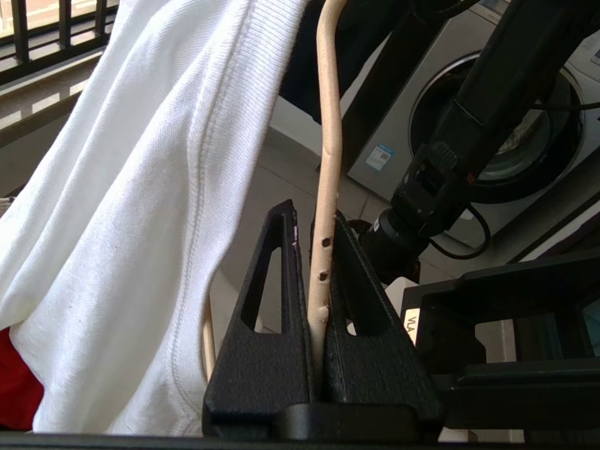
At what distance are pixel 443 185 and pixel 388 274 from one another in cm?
17.3

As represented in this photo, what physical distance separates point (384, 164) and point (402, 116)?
0.22 meters

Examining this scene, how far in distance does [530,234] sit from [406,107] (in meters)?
0.71

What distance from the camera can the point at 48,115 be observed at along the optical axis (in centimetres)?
92.9

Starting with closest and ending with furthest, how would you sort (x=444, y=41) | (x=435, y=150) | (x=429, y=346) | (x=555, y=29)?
(x=429, y=346)
(x=555, y=29)
(x=435, y=150)
(x=444, y=41)

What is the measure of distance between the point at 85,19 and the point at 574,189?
1.66 metres

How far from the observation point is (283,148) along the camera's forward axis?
1750 millimetres

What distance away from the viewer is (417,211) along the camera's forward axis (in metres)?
0.58

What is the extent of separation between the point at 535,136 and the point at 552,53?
1.14 metres

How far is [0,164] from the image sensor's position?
870 millimetres

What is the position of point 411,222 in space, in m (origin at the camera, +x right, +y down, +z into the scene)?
(0.158, -0.004, 0.597)

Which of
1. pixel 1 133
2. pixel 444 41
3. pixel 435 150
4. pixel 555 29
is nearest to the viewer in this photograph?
pixel 555 29

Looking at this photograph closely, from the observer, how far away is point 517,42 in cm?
39.9

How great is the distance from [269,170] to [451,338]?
138.0 centimetres

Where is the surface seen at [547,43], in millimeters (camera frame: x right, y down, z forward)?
(222, -164, 384)

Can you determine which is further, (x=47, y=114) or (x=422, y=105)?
(x=422, y=105)

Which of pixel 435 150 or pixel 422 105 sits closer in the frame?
pixel 435 150

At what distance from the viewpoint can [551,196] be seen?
62.09 inches

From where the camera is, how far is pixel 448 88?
138.9 centimetres

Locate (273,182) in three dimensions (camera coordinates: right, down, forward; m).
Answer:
(-0.107, -0.163, 1.582)

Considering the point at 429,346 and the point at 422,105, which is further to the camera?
the point at 422,105

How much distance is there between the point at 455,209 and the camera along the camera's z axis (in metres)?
0.56

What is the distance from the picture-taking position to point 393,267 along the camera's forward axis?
64.0cm
